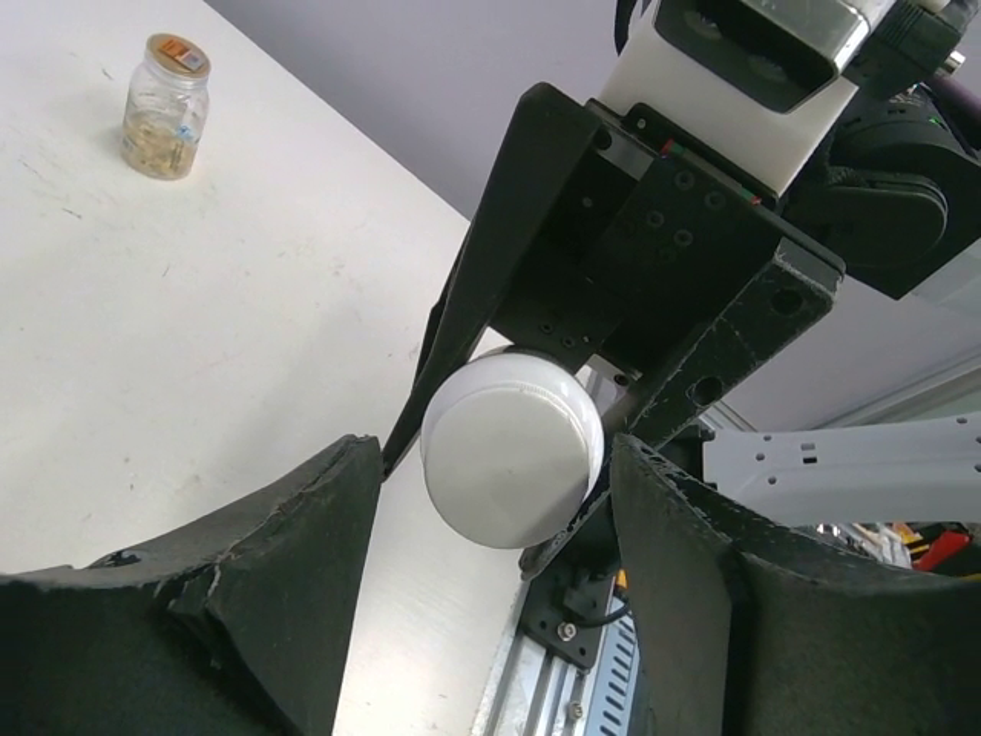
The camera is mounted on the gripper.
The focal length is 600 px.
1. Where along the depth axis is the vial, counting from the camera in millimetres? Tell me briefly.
Estimated at 419 millimetres.
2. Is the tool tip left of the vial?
no
